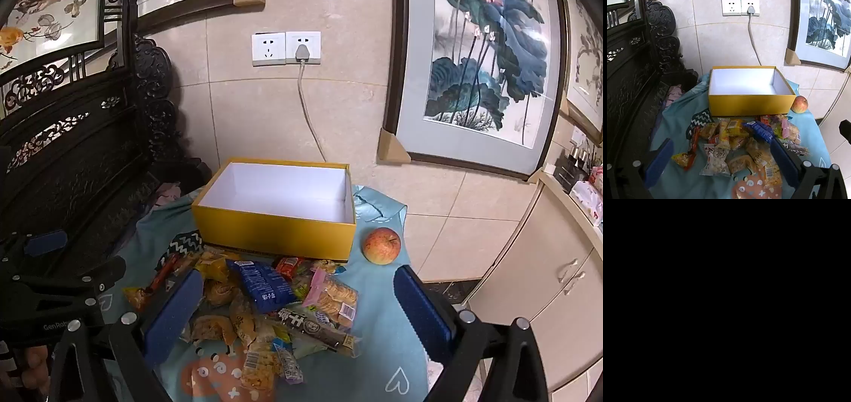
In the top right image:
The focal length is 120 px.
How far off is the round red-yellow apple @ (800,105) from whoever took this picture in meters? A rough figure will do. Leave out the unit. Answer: 0.43
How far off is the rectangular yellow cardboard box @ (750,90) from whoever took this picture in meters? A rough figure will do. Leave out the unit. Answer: 0.59
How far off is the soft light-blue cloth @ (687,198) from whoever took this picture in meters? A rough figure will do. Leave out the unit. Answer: 0.23
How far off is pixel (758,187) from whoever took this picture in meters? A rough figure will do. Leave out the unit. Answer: 0.26
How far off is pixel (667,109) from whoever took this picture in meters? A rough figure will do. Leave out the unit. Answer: 0.46
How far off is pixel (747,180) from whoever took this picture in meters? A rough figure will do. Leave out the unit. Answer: 0.28
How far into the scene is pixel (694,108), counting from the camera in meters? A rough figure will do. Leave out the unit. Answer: 0.48
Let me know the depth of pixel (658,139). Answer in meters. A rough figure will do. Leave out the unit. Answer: 0.36
